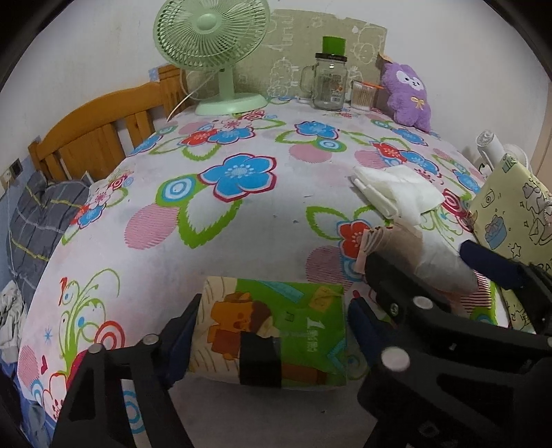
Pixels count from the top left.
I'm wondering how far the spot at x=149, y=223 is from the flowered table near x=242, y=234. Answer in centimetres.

9.0

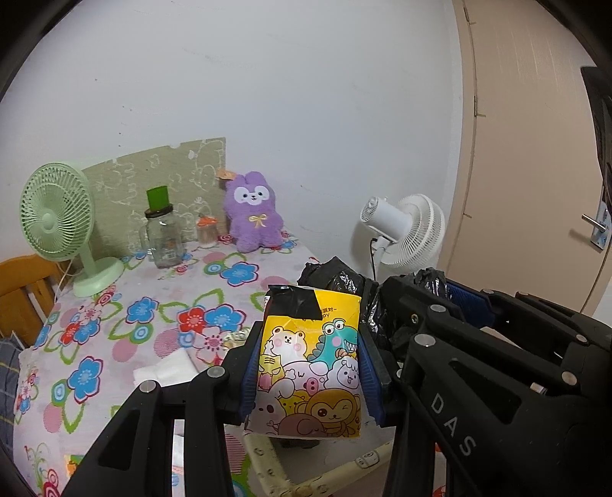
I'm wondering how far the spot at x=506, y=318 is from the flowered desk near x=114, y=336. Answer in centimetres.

48.9

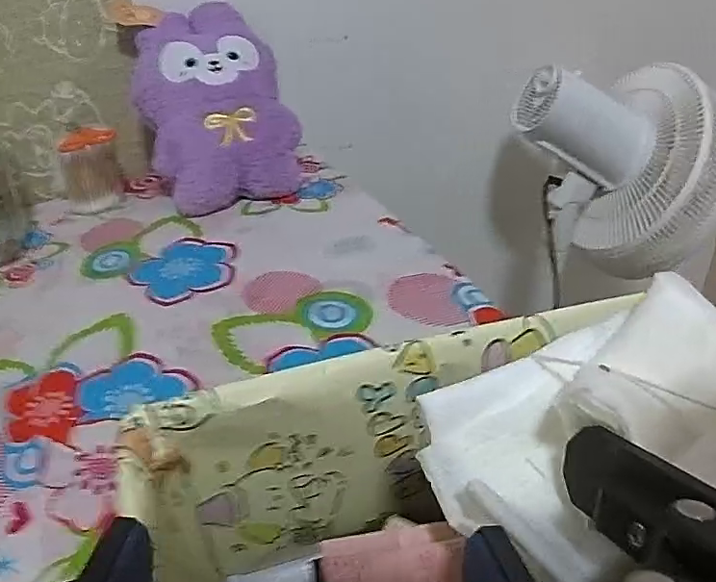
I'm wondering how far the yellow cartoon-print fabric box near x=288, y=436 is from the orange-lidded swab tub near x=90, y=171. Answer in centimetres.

43.3

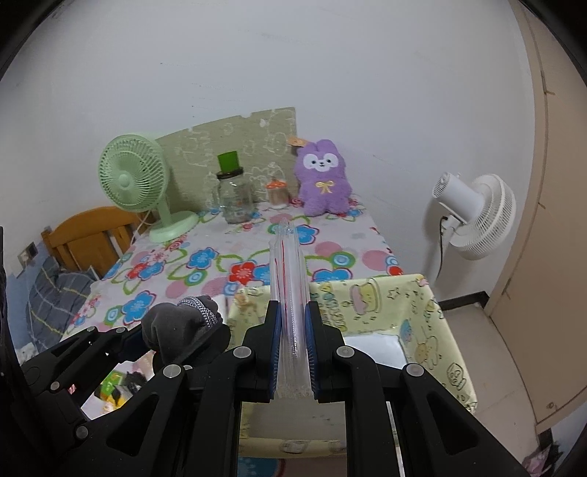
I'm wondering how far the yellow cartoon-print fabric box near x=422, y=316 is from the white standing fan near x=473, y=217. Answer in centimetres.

53.6

